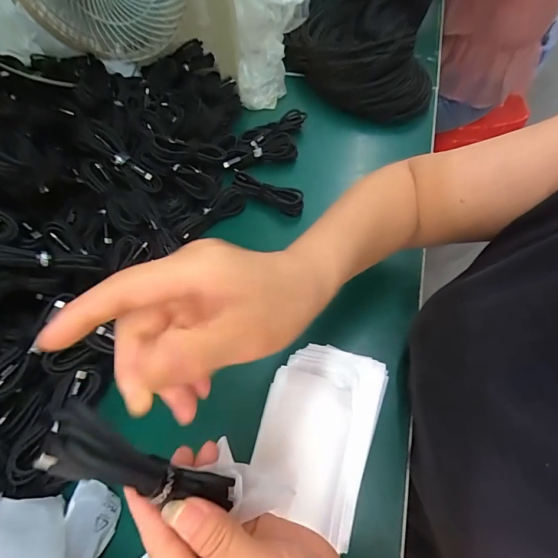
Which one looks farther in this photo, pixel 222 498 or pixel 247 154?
pixel 247 154

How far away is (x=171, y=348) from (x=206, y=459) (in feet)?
0.347

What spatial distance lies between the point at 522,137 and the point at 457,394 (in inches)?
7.63

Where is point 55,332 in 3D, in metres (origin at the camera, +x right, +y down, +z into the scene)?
(-0.095, 0.023, 0.145)

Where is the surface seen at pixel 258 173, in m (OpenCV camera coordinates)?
(-0.031, -0.163, 0.524)

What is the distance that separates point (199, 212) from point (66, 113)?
0.200 meters

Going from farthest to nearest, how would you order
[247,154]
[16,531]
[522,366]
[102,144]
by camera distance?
1. [247,154]
2. [102,144]
3. [16,531]
4. [522,366]

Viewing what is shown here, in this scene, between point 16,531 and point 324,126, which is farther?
point 324,126

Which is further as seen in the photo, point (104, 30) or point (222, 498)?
point (104, 30)

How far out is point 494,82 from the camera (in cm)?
84.9

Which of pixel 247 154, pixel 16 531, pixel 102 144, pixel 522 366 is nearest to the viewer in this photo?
pixel 522 366

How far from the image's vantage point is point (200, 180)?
0.455 meters

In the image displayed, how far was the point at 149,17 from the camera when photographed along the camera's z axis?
0.446m

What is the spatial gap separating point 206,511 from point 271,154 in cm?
45.2

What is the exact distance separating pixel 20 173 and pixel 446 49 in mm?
904

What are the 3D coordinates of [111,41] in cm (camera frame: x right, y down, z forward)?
(-22.3, -31.7, 45.6)

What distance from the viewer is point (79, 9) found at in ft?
1.347

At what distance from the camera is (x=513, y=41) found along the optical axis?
78.0 cm

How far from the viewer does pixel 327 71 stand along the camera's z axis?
0.530 metres

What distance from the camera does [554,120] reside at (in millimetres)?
238

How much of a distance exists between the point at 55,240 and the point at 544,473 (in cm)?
46.9

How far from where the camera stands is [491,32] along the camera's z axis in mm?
766

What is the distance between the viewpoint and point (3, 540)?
10.52 inches
